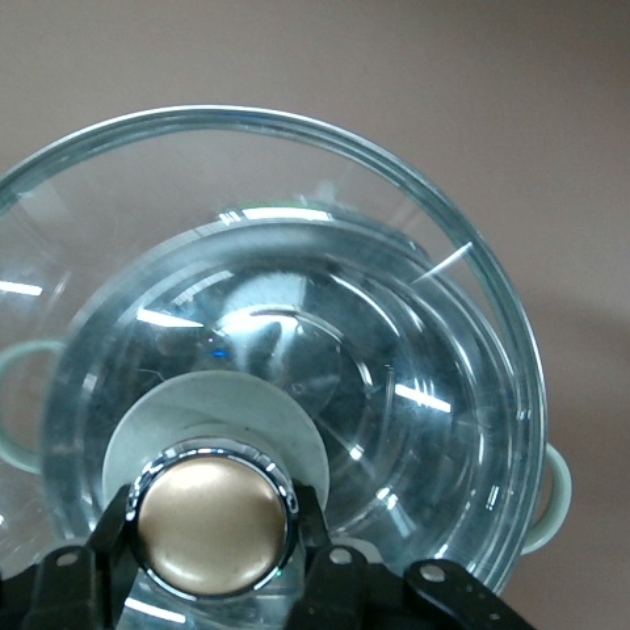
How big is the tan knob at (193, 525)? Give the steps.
Physical size ≈ 3.8 cm
Endpoints: (138, 525), (286, 525)
Apparent size = 286 - 138 = 148 px
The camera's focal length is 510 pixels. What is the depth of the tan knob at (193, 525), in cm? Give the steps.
Distance from the camera = focal length × physical size / apparent size = 510 × 3.8 / 148 = 13.1 cm
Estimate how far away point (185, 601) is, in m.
0.207
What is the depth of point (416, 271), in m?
0.193
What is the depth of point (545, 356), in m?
0.372
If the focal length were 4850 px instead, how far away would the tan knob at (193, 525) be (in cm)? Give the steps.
Distance from the camera = focal length × physical size / apparent size = 4850 × 3.8 / 148 = 124.5 cm
